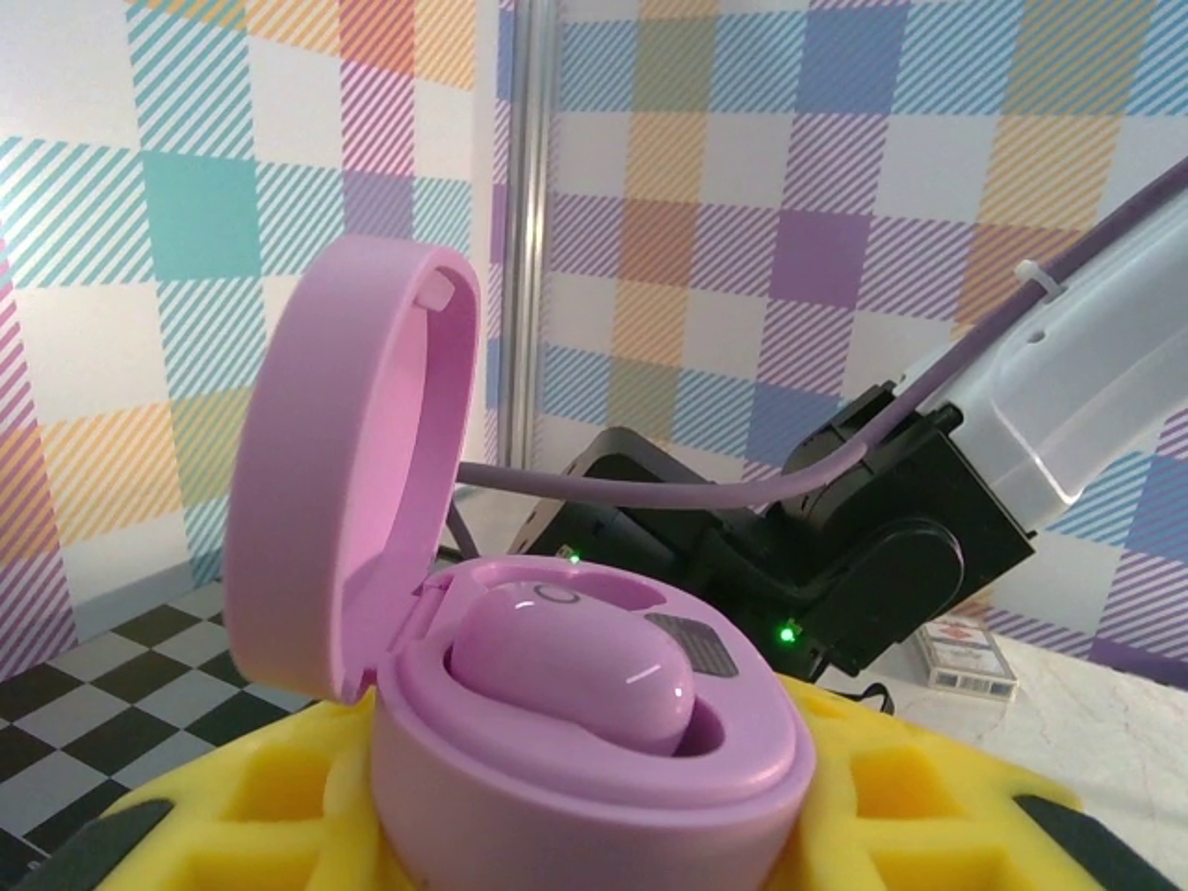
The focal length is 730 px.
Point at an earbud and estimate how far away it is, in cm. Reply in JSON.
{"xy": [550, 650], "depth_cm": 6.8}
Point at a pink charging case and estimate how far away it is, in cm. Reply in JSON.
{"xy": [502, 797], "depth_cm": 5.9}
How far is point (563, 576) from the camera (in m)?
0.10
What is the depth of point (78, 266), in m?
0.47
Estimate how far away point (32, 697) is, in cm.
40.6
